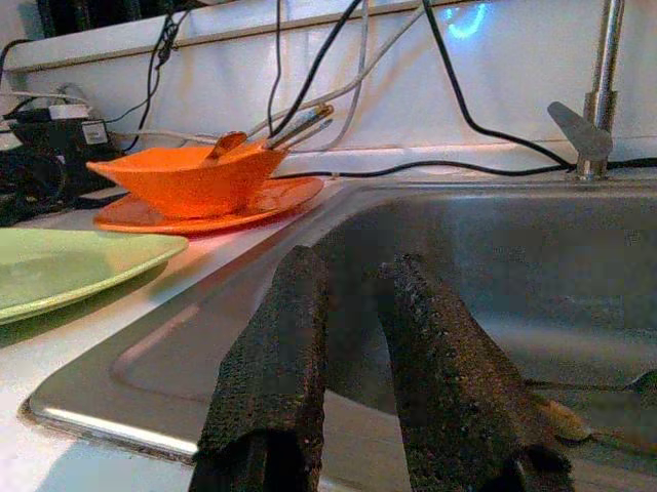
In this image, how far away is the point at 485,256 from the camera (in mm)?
451

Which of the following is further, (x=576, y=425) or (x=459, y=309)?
(x=576, y=425)

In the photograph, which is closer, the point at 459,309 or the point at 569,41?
the point at 459,309

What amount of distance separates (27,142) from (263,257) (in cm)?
52.1

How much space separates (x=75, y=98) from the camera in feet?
2.286

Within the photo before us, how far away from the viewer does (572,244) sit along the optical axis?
42.3 centimetres

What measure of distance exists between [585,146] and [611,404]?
244mm

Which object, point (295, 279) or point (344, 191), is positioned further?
point (344, 191)

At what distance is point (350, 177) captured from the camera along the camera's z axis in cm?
55.9

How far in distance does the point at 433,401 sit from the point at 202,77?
0.634 metres

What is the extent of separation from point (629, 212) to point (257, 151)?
363 mm

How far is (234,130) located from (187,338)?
1.557ft

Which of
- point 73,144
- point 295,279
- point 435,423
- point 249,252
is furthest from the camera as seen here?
point 73,144

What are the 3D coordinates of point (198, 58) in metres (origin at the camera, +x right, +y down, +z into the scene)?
(-0.192, -0.267, 0.599)

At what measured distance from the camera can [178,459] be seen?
0.124 metres

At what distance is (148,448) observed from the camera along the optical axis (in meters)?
0.128

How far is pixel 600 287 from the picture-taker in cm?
42.4

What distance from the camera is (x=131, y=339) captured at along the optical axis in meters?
0.192

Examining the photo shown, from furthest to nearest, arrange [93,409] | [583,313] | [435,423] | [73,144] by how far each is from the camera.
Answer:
[73,144], [583,313], [93,409], [435,423]

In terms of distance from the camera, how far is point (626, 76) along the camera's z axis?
44.7cm

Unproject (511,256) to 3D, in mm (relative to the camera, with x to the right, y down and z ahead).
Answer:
(196, 17, 443)

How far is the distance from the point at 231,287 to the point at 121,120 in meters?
0.571

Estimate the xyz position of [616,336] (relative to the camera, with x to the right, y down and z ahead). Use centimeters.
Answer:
(29.8, 9.9, 42.5)
